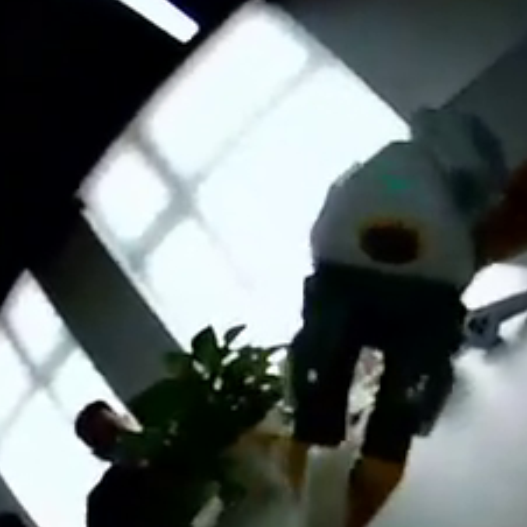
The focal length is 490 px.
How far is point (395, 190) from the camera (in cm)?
19.3
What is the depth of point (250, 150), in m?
2.710
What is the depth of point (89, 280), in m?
2.980
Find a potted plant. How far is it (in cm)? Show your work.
Pixel: (222, 385)
Opposite edges: (181, 471), (244, 344)
Size in pixels = sqrt((244 - 181)^2 + (471 - 344)^2) = 142 px
Physical size ≈ 30.3 cm
Depth = focal length * physical size / size in pixels = 490 * 30.3 / 142 = 104.6 cm
